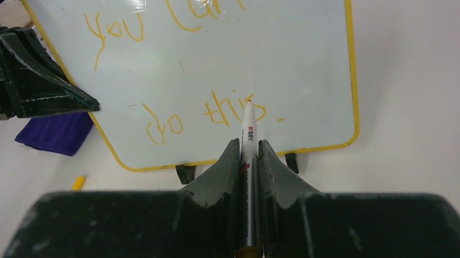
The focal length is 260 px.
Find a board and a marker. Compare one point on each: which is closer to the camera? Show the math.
Board: at (180, 44), depth ≈ 31.6 cm
Marker: at (249, 243), depth ≈ 8.0 cm
Compare the depths: 8.0 < 31.6
Closer: marker
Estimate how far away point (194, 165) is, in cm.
38.5
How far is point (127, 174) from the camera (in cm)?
41.9
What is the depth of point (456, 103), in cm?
35.8
